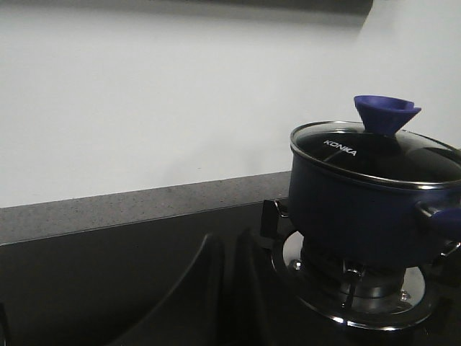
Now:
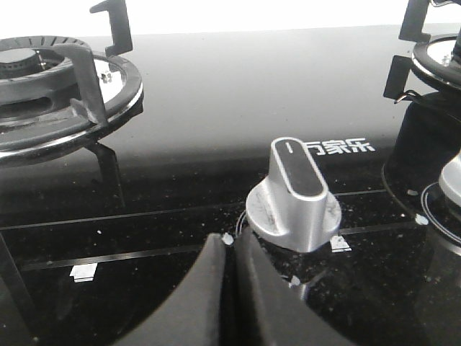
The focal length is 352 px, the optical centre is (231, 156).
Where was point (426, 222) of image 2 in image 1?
out of view
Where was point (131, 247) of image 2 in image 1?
out of view
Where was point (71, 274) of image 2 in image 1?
out of view
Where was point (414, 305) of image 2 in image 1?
out of view
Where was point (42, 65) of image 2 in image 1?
out of view
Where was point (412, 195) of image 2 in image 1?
out of view
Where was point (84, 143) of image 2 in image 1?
out of view
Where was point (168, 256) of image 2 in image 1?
out of view
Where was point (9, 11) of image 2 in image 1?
out of view
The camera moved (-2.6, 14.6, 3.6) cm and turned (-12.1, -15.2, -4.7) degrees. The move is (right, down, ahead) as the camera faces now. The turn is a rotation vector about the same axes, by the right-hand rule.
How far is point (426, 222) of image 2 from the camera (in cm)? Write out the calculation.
Same point in image 1: out of view, so can't triangulate
Estimated depth ≈ 17.5 cm
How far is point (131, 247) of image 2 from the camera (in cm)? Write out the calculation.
Same point in image 1: out of view, so can't triangulate
Estimated depth ≈ 16.3 cm
